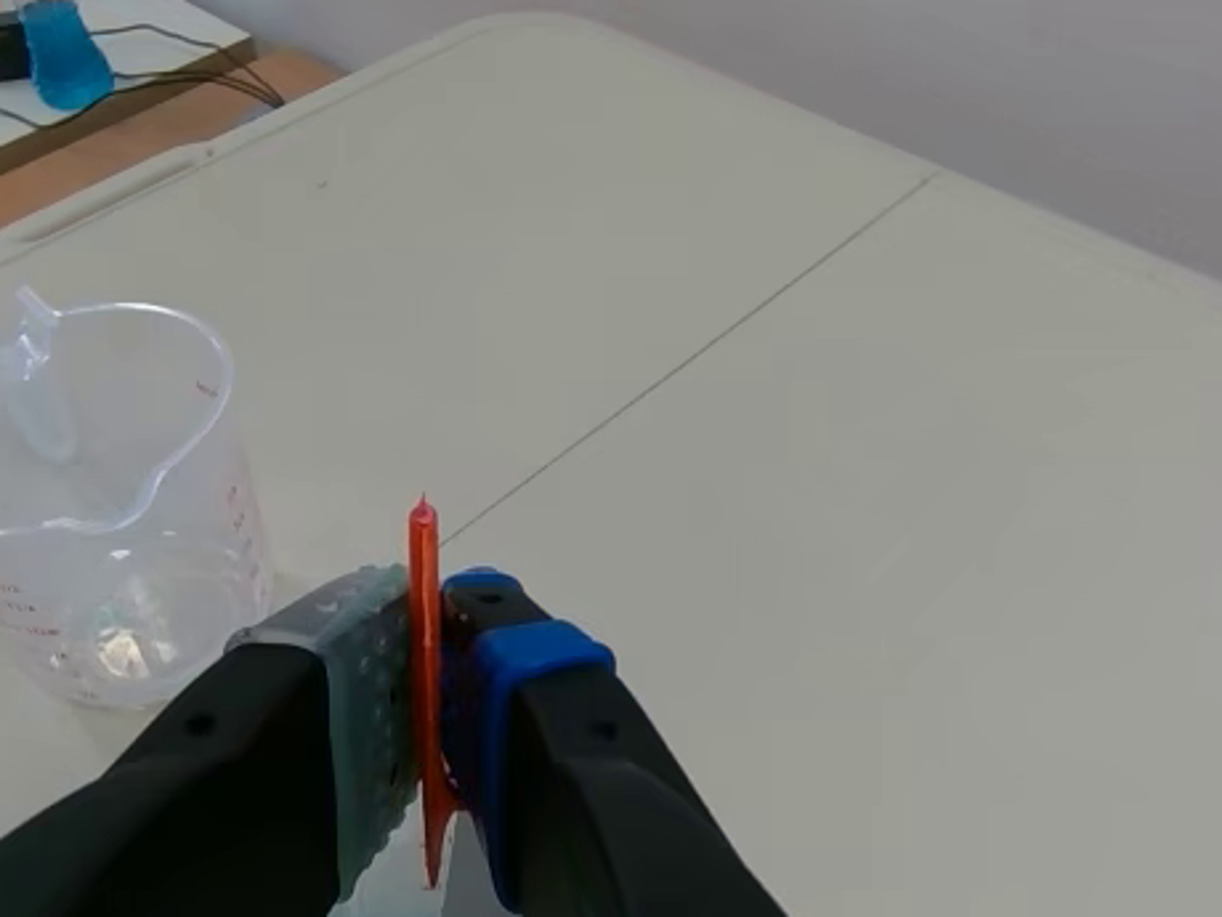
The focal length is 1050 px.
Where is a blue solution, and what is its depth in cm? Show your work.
Location: (73, 73)
Endpoints: (32, 67), (91, 37)
Size in the image = √((91 − 32)² + (67 − 37)²) = 66 px
Physical size ≈ 5.9 cm
Distance from the camera = focal length × physical size ÷ size in the image = 1050 × 5.9 ÷ 66 = 93.9 cm
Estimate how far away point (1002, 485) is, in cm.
35.9
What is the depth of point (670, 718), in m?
0.309
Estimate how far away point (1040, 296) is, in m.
0.418
